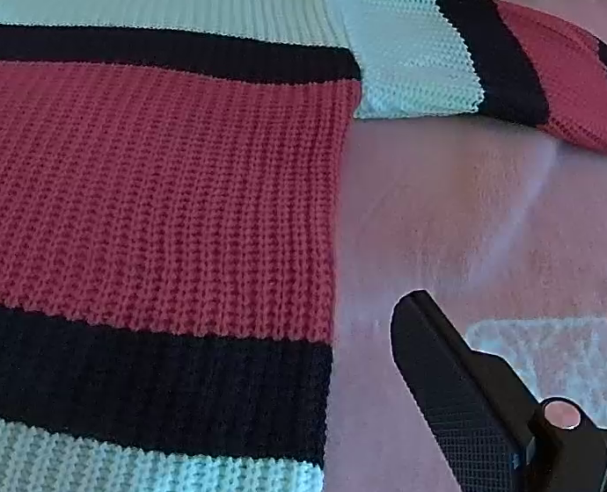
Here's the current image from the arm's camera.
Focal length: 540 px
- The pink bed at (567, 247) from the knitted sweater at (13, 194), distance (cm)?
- 27.8cm
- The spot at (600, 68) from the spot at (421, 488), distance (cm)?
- 34.2cm
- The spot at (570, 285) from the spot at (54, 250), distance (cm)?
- 24.3cm
